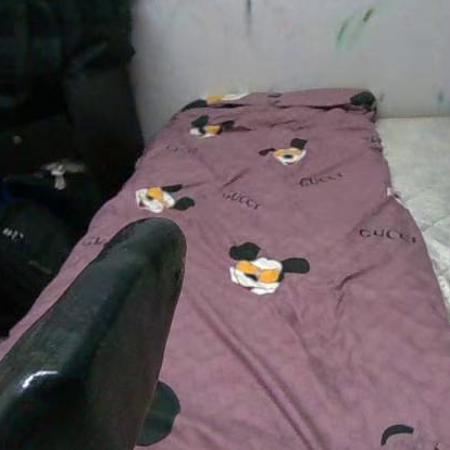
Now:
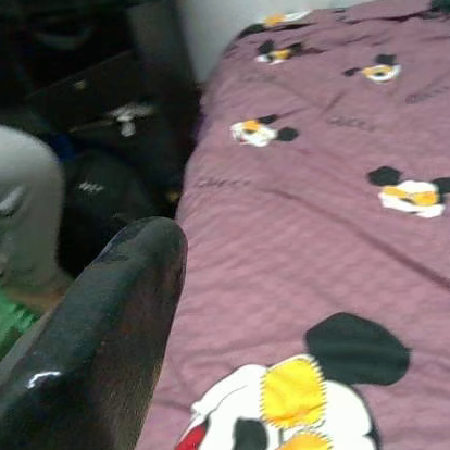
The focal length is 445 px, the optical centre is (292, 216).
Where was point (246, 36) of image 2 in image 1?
[189, 109]
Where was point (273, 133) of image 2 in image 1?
[172, 201]
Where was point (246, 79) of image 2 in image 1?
[172, 149]
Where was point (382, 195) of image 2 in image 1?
[232, 268]
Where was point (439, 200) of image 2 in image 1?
[279, 278]
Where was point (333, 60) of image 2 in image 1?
[254, 139]
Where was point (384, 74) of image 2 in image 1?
[291, 157]
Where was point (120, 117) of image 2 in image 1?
[53, 172]
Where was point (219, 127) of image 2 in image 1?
[127, 191]
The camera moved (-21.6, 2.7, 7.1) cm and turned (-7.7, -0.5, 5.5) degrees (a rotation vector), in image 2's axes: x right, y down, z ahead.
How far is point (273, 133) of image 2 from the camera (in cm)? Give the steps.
Match in image 1: (172, 201)
Lens distortion: small
Without the rotation = (172, 201) rotated by (7.7, 0.5, -5.5) degrees = (171, 152)
Parallax in x = 171 − 273 = -102 px
Pixels from centre = 171 − 292 = -121 px
Depth = (focal length × move right − pixels from centre × move ahead) ÷ parallax = (445 × (-21.6) − (-121) × 7.1) ÷ (-102) = (-9612 − (-859.1)) ÷ (-102) = -8752.9 ÷ (-102) = 85.8 cm
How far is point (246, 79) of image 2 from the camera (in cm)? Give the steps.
Match in image 1: (172, 149)
Lens distortion: small
Without the rotation = (172, 149) rotated by (7.7, 0.5, -5.5) degrees = (164, 99)
Parallax in x = 164 − 246 = -82 px
Pixels from centre = 164 − 292 = -128 px
Depth = (focal length × move right − pixels from centre × move ahead) ÷ parallax = (445 × (-21.6) − (-128) × 7.1) ÷ (-82) = (-9612 − (-908.8)) ÷ (-82) = -8703.2 ÷ (-82) = 106.1 cm
